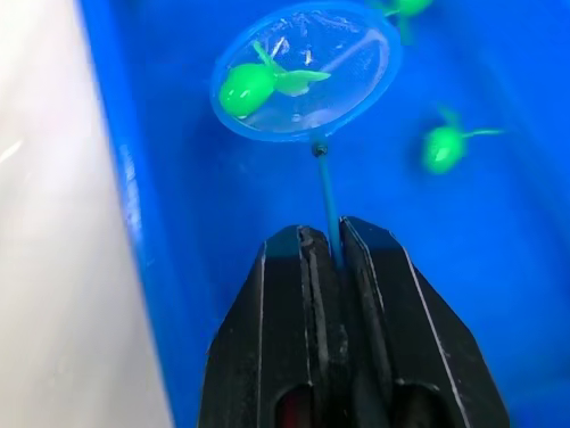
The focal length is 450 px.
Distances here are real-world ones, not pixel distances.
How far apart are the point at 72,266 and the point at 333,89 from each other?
140 millimetres

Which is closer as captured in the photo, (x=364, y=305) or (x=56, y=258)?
(x=364, y=305)

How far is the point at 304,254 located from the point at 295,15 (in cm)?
13.0

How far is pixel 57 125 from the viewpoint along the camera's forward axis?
8.73 inches

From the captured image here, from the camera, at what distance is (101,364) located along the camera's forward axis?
0.189 m

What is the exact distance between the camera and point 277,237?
0.082 meters

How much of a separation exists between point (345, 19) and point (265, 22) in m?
0.032

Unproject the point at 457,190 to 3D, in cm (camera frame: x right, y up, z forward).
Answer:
(7.8, 1.1, 20.0)

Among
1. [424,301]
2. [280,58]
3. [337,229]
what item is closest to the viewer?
[424,301]

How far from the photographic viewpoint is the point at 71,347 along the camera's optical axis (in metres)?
0.193

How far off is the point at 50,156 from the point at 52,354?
9.3cm

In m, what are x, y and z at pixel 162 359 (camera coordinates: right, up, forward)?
(-0.032, -0.037, 0.117)

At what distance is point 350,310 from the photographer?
0.230 feet

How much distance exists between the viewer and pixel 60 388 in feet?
0.616

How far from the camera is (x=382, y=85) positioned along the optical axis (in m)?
0.161

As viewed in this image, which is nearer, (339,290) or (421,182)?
(339,290)

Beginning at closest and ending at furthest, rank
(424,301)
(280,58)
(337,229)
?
(424,301) < (337,229) < (280,58)

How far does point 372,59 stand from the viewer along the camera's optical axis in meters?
0.165

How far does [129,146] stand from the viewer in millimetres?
143

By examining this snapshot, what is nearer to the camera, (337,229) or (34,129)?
(337,229)

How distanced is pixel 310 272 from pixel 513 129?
0.578 ft

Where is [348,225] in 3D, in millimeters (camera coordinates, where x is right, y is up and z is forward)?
(12, -2, 86)
